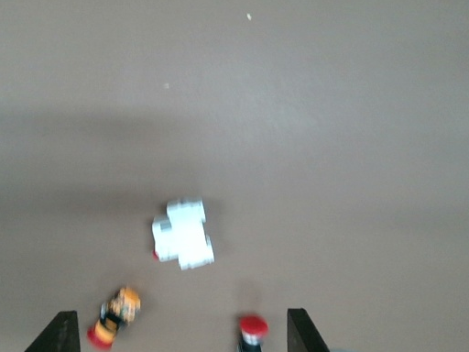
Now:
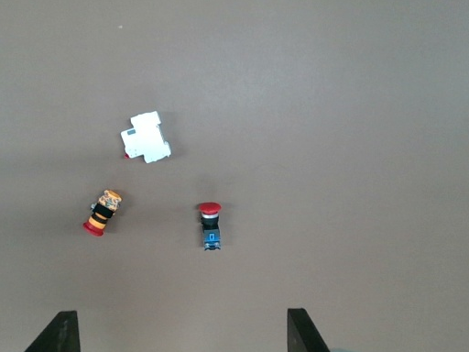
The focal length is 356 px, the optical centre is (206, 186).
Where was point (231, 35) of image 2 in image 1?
[308, 110]
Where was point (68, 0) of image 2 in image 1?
[101, 43]
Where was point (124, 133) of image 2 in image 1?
[156, 226]
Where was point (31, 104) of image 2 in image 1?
[36, 172]
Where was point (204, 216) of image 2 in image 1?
[245, 335]
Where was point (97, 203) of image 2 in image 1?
[109, 310]
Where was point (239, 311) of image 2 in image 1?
out of view
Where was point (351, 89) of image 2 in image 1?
[447, 191]
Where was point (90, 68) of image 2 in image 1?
[119, 133]
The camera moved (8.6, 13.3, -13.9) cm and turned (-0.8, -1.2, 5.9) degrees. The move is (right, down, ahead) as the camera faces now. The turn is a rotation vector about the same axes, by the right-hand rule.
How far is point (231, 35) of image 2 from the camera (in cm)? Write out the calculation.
Same point in image 1: (308, 110)
Lens distortion: small
Without the rotation = (308, 110) rotated by (0.8, 1.2, -5.9) degrees = (308, 94)
Disparity in x = 308 - 231 = 77 px
Pixels from centre = 308 - 206 = 102 px
Depth = (focal length · move right - pixels from centre · move ahead) / disparity = (356 · 8.6 - 102 · (-13.9)) / 77 = (3061.6 - (-1417.8)) / 77 = 4479.4 / 77 = 58.2 cm
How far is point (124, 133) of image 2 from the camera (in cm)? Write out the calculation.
Same point in image 1: (156, 226)
Lens distortion: small
Without the rotation = (156, 226) rotated by (0.8, 1.2, -5.9) degrees = (168, 225)
Disparity in y = 225 - 133 = 92 px
Pixels from centre = 225 - 186 = 39 px
Depth = (focal length · move down - pixels from centre · move ahead) / disparity = (356 · 13.3 - 39 · (-13.9)) / 92 = (4734.8 - (-542.1)) / 92 = 5276.9 / 92 = 57.4 cm
